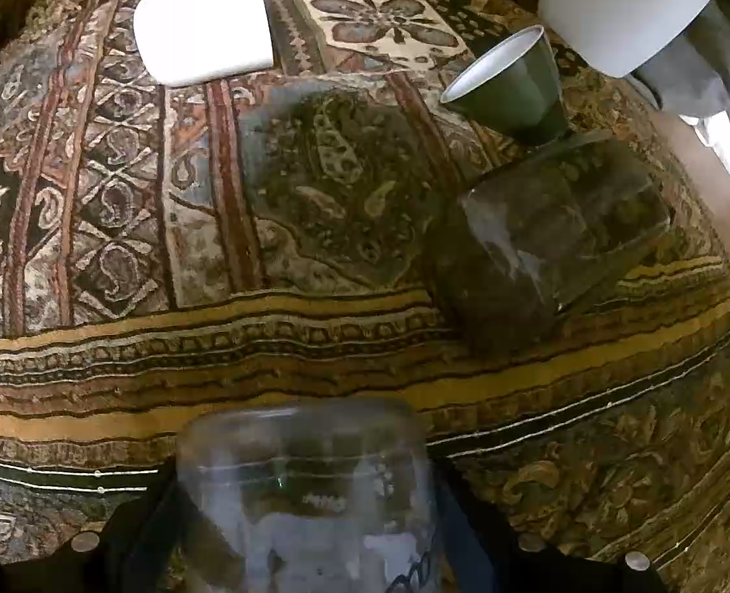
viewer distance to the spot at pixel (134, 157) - 169 mm.
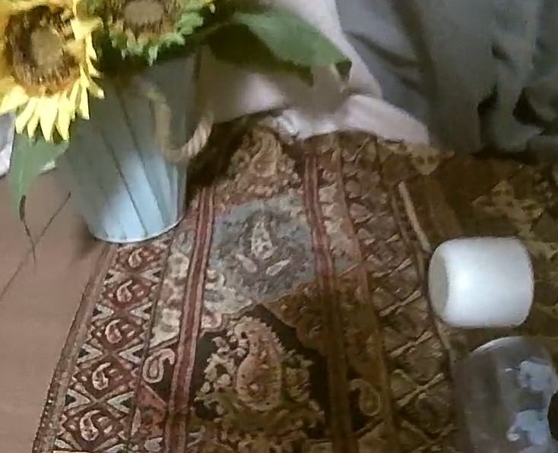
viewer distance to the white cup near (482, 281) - 306 mm.
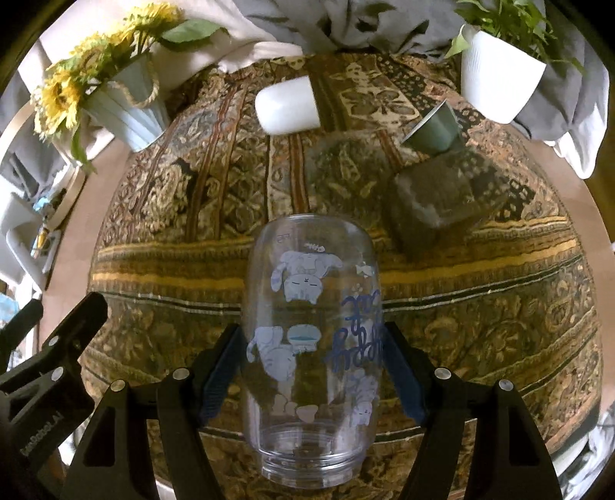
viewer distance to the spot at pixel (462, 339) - 149 mm.
